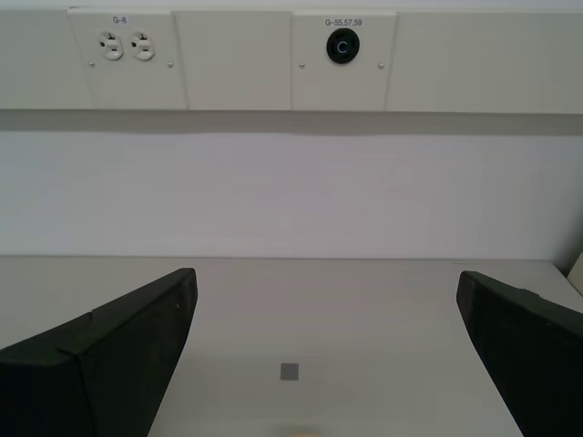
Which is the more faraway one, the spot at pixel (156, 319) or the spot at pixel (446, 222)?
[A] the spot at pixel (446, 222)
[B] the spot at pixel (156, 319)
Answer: [A] the spot at pixel (446, 222)
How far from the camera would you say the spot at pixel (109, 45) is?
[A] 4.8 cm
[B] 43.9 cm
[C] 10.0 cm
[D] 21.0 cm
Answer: [B] 43.9 cm
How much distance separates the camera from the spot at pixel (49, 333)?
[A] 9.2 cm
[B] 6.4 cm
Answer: [B] 6.4 cm
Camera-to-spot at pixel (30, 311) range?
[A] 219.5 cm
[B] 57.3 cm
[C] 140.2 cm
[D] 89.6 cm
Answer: [B] 57.3 cm
